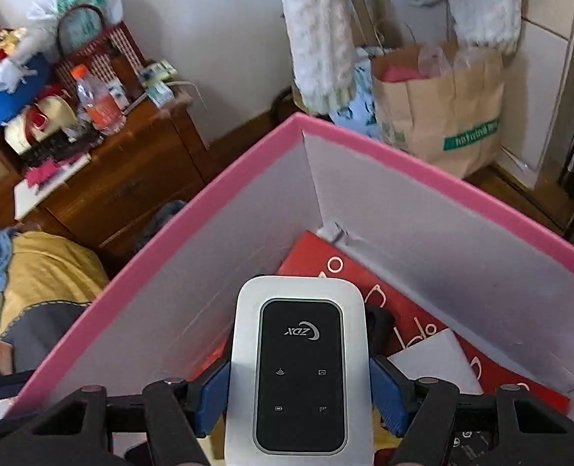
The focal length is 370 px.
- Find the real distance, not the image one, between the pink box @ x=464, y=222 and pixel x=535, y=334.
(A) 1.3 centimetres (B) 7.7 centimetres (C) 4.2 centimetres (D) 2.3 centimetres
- (B)
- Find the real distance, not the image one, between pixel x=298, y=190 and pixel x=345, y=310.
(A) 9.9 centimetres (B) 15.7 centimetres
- (A)
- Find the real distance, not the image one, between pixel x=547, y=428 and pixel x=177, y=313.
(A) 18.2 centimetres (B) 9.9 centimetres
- (A)
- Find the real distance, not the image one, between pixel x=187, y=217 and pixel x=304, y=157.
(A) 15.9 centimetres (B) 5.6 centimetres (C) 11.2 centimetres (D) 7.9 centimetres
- (D)
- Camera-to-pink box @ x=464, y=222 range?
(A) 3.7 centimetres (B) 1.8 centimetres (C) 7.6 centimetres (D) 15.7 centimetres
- (D)
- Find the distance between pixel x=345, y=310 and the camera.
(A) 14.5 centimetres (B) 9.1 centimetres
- (A)
